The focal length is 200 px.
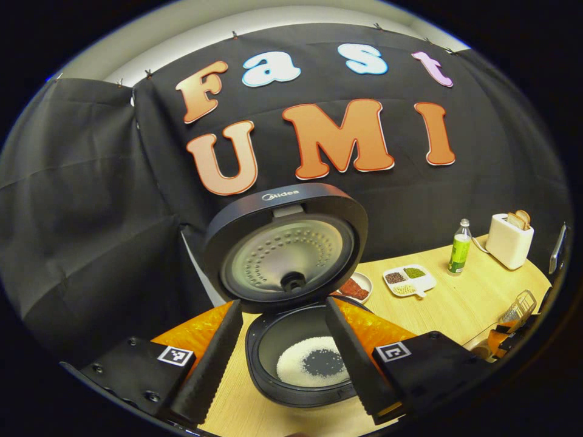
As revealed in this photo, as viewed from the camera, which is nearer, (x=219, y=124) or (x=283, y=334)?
(x=283, y=334)

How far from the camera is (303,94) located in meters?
0.560

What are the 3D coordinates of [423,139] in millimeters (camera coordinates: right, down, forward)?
(472, -313, 515)

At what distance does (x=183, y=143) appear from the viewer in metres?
0.734

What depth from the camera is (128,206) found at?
58.8cm

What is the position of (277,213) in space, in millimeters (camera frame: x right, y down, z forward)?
(-14, -6, 195)

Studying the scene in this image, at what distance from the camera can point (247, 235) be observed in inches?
8.21

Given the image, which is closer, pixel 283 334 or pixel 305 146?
pixel 283 334

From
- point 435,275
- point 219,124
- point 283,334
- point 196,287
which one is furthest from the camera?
point 196,287

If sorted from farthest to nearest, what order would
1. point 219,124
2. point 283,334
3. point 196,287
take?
point 196,287, point 219,124, point 283,334

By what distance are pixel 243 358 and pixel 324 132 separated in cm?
81.1

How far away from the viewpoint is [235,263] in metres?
0.247

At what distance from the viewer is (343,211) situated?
21.3cm

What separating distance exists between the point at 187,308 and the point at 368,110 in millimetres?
1318

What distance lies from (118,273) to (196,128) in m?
0.742

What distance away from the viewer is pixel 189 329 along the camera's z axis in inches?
3.40

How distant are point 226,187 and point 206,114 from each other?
389 mm

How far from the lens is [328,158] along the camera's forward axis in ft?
2.047

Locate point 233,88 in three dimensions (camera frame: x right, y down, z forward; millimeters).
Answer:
(-224, -606, 600)

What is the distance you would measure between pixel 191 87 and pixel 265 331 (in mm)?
1074

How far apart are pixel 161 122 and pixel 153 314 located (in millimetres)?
1053

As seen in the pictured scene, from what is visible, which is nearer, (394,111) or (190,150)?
(394,111)

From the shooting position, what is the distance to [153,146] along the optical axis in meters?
0.729
